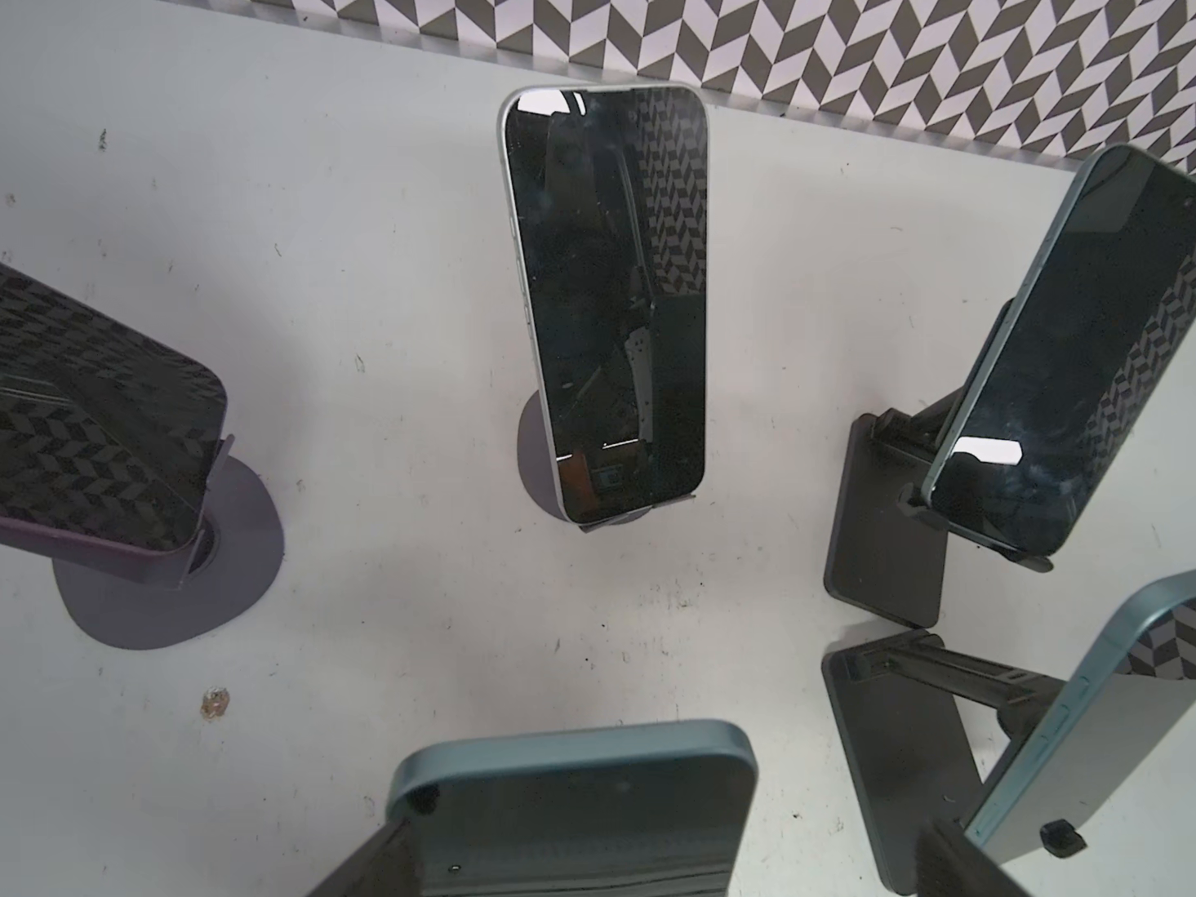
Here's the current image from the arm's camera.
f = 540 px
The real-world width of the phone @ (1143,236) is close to 7 centimetres.
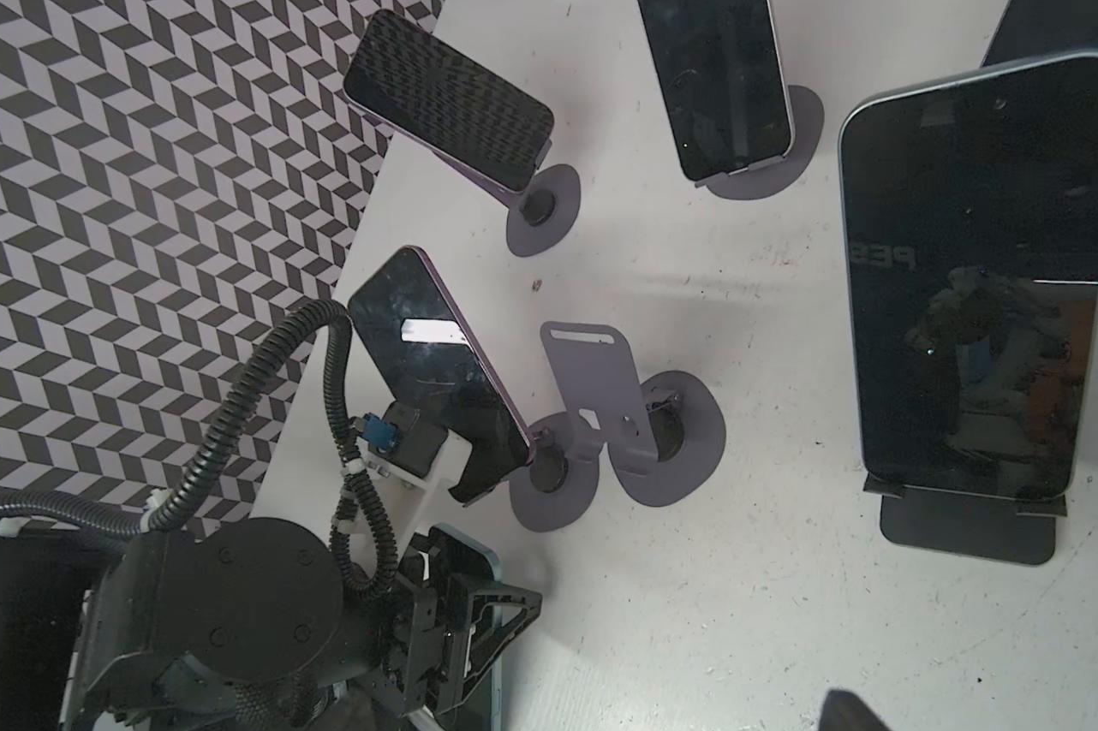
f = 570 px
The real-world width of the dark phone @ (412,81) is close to 7 centimetres.
